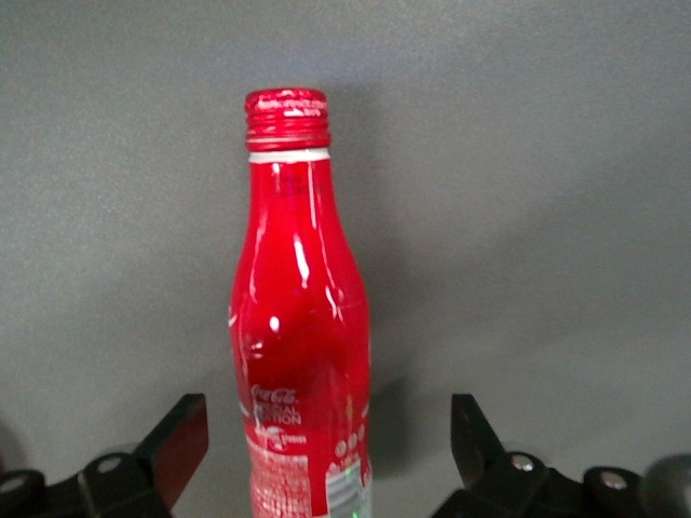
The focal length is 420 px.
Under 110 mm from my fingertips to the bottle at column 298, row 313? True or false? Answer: True
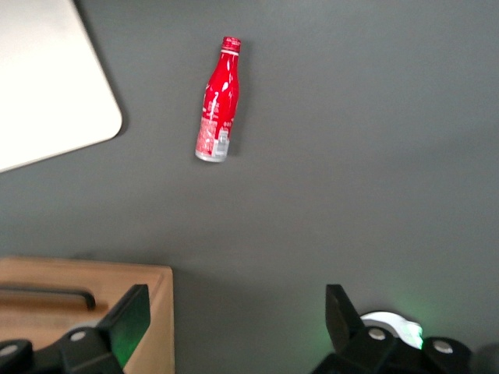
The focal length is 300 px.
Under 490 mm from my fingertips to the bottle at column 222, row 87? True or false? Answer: True
